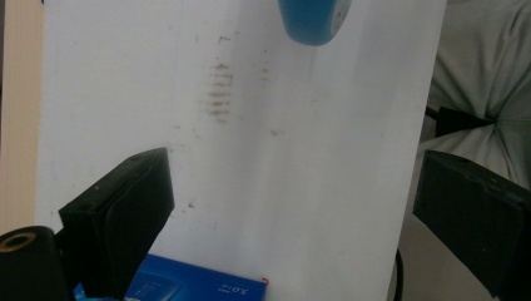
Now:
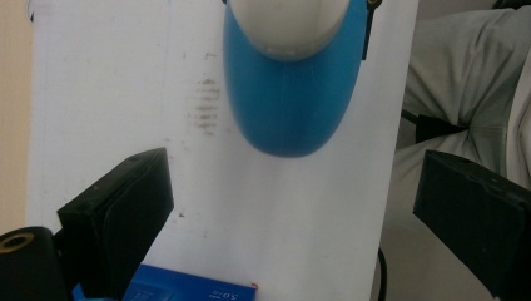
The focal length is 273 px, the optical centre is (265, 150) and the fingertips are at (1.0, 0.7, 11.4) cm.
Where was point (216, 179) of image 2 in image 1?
[227, 169]
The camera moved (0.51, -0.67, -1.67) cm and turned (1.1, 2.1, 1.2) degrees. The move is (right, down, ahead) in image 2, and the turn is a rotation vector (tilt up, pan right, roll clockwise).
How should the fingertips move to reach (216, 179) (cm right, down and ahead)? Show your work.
In image 1: (227, 169)
Lens distortion: small
Corrected for the turn = (227, 169) rotated by (-1.1, -2.1, -1.2) degrees = (217, 175)
Disparity in y = 175 - 179 = -4 px, too small to triangulate
Depth ≈ 35.5 cm
Right of the camera = (x - centre x) × depth / focal length = (216 - 265) × 35.5 / 273 = -6.4 cm
Down from the camera = (y - centre y) × depth / focal length = (179 - 150) × 35.5 / 273 = 3.8 cm
From the fingertips = (right, down, depth) - fingertips = (-6.4, 3.8, 35.5) - (1.0, 0.7, 11.4) = (-7.4, 3.1, 24.1) cm
Between the fingers? no
